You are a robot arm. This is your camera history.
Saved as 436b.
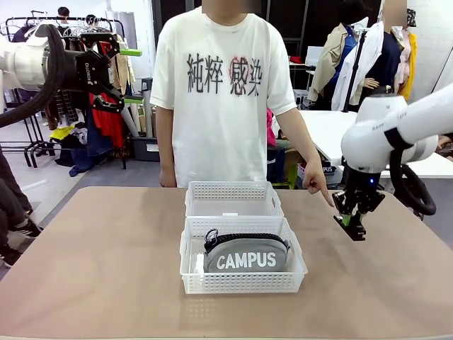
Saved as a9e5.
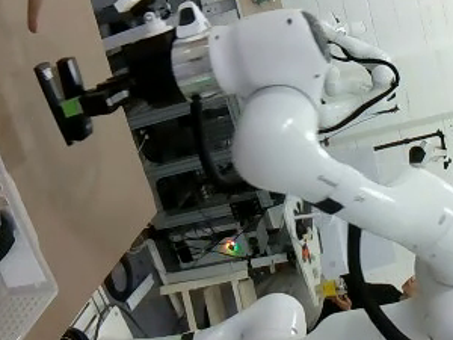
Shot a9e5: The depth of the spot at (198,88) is 65 cm.
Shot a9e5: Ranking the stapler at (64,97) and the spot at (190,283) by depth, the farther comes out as the spot at (190,283).
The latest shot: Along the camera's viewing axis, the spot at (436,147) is 371 cm out.
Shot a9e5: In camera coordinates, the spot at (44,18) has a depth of 84 cm.
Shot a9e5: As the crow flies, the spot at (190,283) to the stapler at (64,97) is 220 cm.
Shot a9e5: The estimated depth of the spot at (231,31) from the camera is 62 cm.
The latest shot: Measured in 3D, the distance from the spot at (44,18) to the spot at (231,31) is 39 cm.
